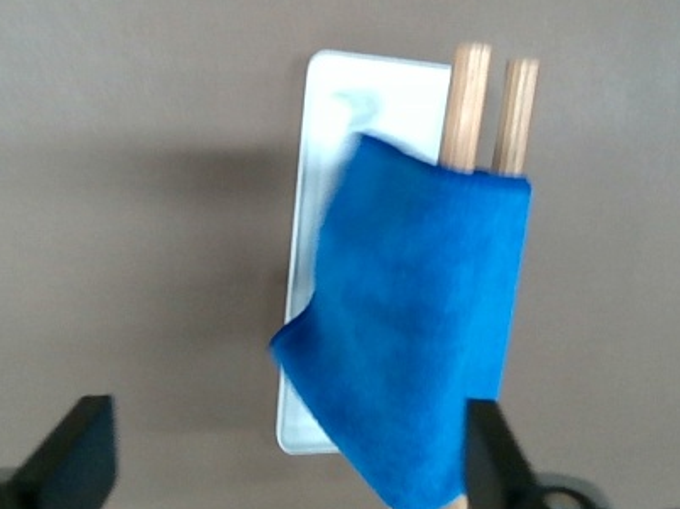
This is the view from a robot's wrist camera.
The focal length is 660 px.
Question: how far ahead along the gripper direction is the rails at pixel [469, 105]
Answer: 0.110 m

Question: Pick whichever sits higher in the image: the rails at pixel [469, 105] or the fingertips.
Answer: The rails at pixel [469, 105]

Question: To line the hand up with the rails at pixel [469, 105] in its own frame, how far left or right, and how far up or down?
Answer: Right: 0.066 m, then up: 0.090 m

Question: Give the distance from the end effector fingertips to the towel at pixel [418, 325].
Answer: 0.122 m

